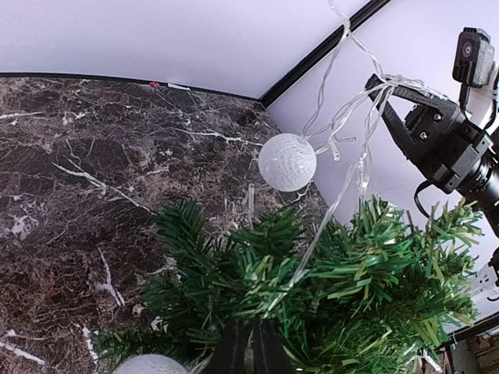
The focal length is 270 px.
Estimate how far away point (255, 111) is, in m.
0.748
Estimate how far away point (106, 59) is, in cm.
40.7
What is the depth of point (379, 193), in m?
0.713
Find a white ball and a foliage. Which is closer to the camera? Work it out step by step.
White ball: pixel (286, 159), depth ≈ 21.6 cm
Foliage: pixel (380, 288), depth ≈ 10.5 cm
Comparison: 10.5 < 21.6
Closer to the camera: foliage
